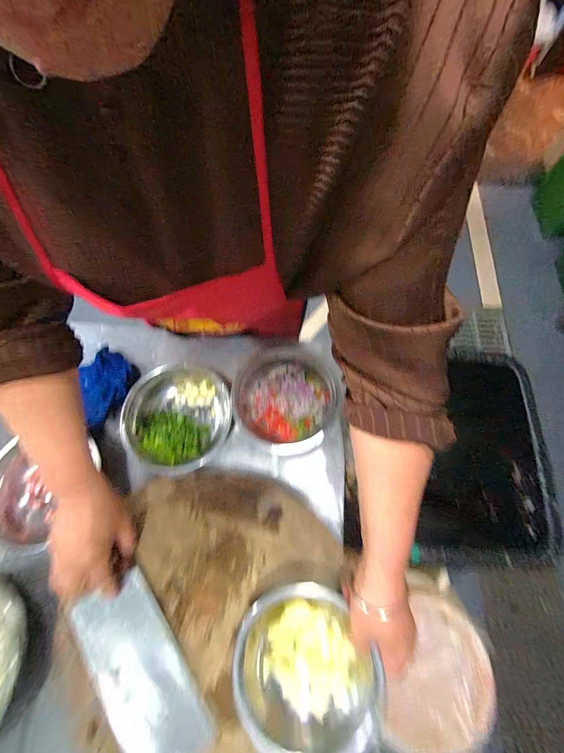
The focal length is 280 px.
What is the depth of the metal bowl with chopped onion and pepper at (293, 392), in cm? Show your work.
Edge pixels: (287, 341), (287, 457)
Physical size ≈ 20.9 cm
Size in pixels = 457 - 341 = 116 px
Depth = focal length · physical size / size in pixels = 280 · 20.9 / 116 = 50.4 cm
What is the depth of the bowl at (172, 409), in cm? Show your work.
Edge pixels: (119, 420), (233, 420)
Physical size ≈ 20.5 cm
Size in pixels = 233 - 119 = 114 px
Depth = focal length · physical size / size in pixels = 280 · 20.5 / 114 = 50.4 cm
